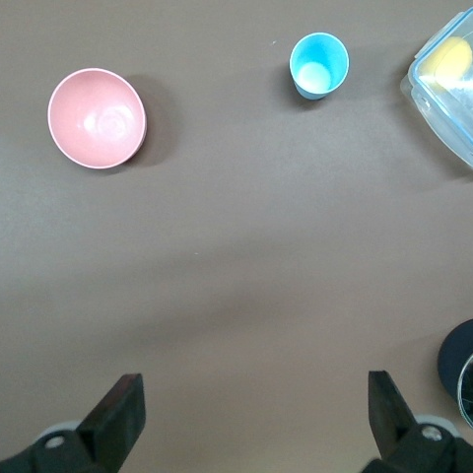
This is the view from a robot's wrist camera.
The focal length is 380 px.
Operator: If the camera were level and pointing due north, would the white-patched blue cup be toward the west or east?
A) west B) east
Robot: B
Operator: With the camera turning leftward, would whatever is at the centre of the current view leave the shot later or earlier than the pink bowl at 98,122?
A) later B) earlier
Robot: B
